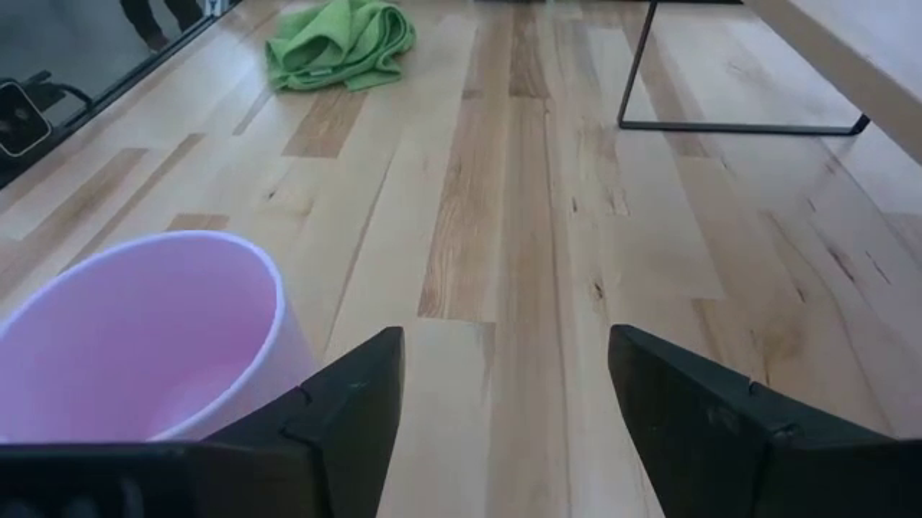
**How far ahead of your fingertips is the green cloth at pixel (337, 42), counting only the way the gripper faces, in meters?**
0.374 meters or so.

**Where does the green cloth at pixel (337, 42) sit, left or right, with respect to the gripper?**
Looks like left.

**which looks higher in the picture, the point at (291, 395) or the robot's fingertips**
In the picture, the robot's fingertips appear higher than the point at (291, 395).

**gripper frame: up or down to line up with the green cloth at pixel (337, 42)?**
The gripper should go up.

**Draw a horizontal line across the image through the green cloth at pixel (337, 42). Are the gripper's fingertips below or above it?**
In the image, the gripper's fingertips are below the green cloth at pixel (337, 42).

